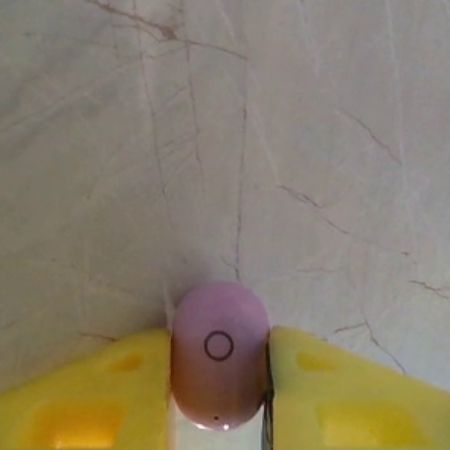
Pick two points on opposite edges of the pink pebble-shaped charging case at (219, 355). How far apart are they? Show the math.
Real size ≈ 2.1 cm
Edges: (215, 429), (223, 283)
Size in the image = √((223 − 215)² + (429 − 283)²) = 146 px
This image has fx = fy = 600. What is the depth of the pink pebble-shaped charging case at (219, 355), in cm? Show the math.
Distance = focal length × real size / size in the image = 600 × 2.1 / 146 = 8.6 cm
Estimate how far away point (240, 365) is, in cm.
8.6
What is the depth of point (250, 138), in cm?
9.4
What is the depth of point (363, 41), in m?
0.103
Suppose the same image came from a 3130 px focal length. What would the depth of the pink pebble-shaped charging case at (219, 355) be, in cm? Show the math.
Distance = focal length × real size / size in the image = 3130 × 2.1 / 146 = 45.0 cm
